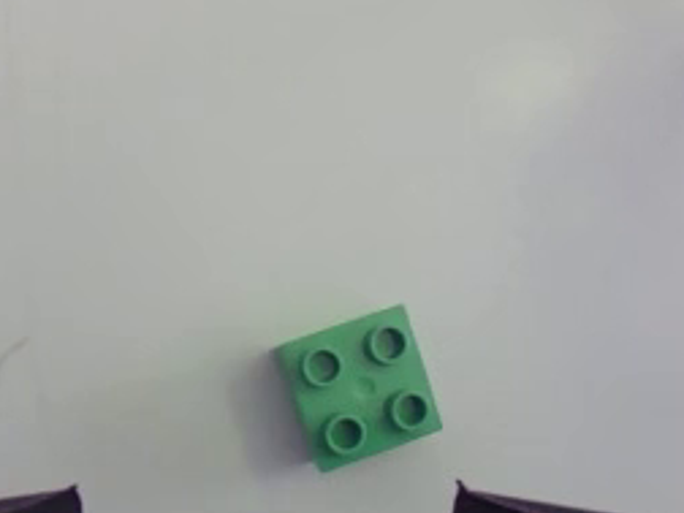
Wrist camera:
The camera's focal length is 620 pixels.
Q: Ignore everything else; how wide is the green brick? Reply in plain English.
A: About 3.0 centimeters.
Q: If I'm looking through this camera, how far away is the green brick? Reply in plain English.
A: That's 14.0 centimeters.
